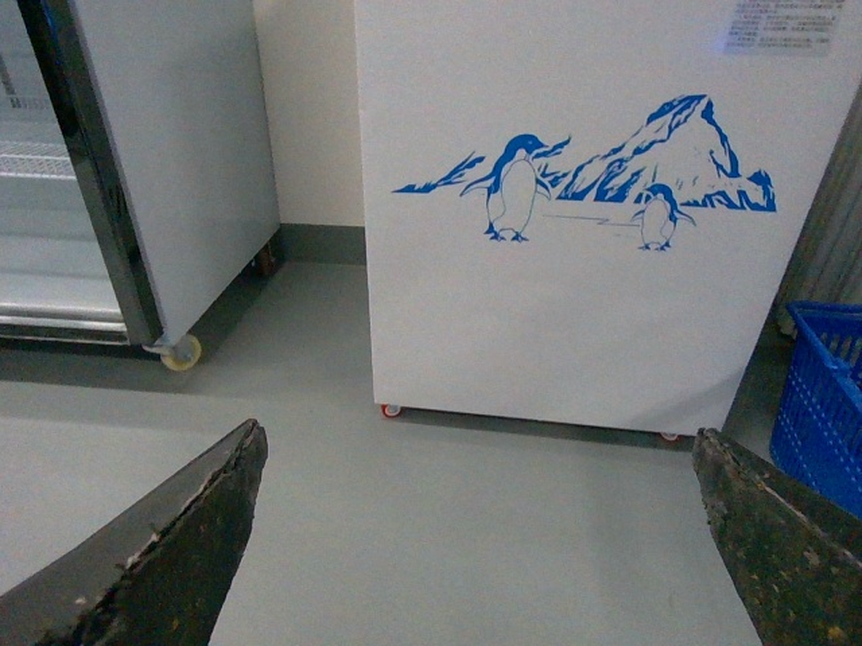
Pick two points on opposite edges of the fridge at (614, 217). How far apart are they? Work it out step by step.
Actual size ≈ 47.9 cm
Edges: (365, 217), (804, 217)
Size in pixels = 804 - 365 = 439 px
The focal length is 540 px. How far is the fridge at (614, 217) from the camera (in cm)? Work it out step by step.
Depth = focal length * actual size / size in pixels = 540 * 47.9 / 439 = 58.9 cm
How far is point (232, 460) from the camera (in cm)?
8.5
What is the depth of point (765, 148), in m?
0.536
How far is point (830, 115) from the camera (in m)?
0.516
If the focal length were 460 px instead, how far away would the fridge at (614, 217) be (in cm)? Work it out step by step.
Depth = focal length * actual size / size in pixels = 460 * 47.9 / 439 = 50.2 cm
